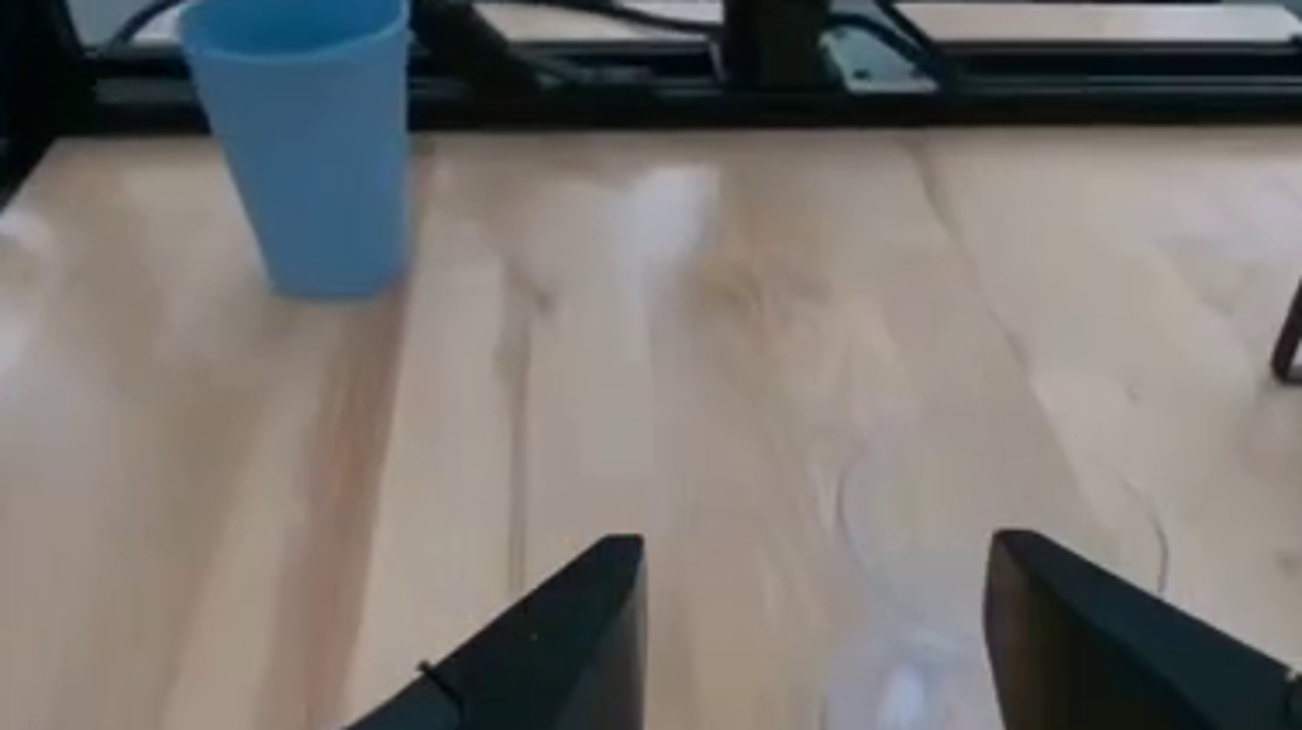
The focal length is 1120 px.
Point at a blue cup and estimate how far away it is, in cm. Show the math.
Position in the image: (325, 18)
Edge pixels: (215, 137), (404, 137)
Apparent size = 404 − 215 = 189 px
Actual size ≈ 6.6 cm
Depth = focal length × actual size ÷ apparent size = 1120 × 6.6 ÷ 189 = 39.1 cm
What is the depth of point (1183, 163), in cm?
56.6
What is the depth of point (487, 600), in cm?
32.5
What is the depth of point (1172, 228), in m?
0.515
